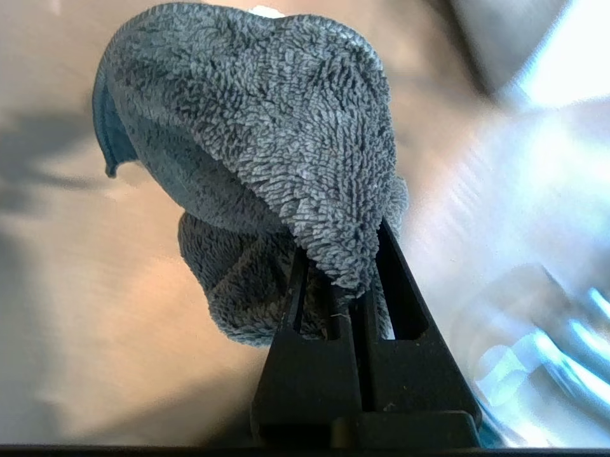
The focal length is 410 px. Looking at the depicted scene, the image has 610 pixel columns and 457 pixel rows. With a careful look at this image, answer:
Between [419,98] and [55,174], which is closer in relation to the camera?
[55,174]

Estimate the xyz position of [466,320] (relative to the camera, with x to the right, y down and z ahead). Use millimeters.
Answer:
(336, 192, 852)

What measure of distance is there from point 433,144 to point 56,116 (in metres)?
0.410

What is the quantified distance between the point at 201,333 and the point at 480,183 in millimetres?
458

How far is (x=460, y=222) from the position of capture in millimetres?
650

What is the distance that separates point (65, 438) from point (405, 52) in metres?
0.516

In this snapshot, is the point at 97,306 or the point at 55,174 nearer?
the point at 55,174

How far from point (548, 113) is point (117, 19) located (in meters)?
0.632

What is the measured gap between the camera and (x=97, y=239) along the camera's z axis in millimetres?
328

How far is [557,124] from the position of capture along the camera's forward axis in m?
0.679

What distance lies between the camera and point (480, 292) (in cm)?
82.5

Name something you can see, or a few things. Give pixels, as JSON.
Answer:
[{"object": "cloth", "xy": [269, 139]}]

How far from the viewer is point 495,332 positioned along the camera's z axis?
3.273 ft

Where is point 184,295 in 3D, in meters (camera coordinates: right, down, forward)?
(-0.119, 0.067, 0.408)

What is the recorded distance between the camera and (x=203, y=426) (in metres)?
0.519

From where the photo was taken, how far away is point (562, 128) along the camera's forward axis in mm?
692

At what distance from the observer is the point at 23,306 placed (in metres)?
0.317

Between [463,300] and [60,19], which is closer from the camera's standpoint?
[60,19]
